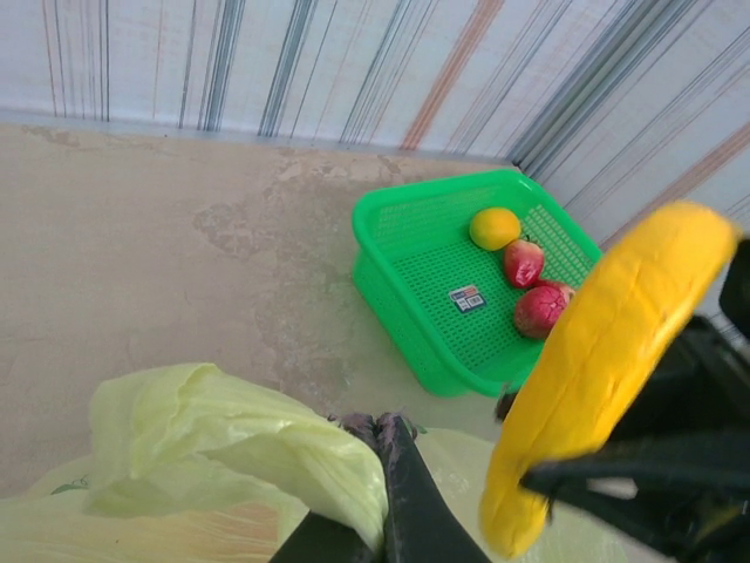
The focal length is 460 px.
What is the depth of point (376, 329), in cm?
53.3
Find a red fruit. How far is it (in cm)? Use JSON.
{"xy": [524, 257], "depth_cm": 66.5}
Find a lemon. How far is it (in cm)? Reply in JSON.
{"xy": [496, 228], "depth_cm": 66.9}
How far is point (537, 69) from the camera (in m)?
0.79
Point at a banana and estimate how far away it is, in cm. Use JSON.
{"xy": [645, 290], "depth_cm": 15.0}
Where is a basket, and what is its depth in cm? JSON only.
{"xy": [420, 263], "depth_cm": 62.8}
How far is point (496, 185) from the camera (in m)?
0.69
